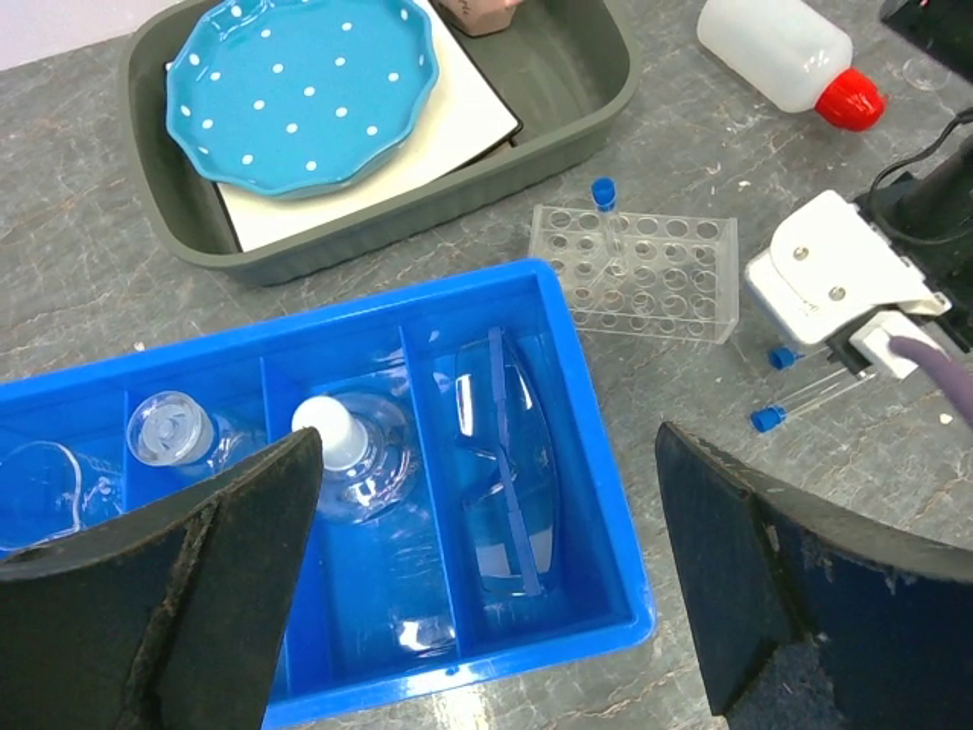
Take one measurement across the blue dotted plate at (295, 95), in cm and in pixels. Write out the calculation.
Physical size ≈ 18.9 cm
Edges: (167, 98), (426, 98)
Size in the image = 426 - 167 = 259 px
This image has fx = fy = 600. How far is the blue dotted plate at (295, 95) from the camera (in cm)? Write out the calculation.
Depth = focal length * physical size / size in the image = 600 * 18.9 / 259 = 43.8 cm
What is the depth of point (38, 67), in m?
0.536
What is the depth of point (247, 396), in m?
0.379
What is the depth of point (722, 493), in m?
0.106
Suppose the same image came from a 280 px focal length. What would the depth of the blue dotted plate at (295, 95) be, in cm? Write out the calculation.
Depth = focal length * physical size / size in the image = 280 * 18.9 / 259 = 20.4 cm
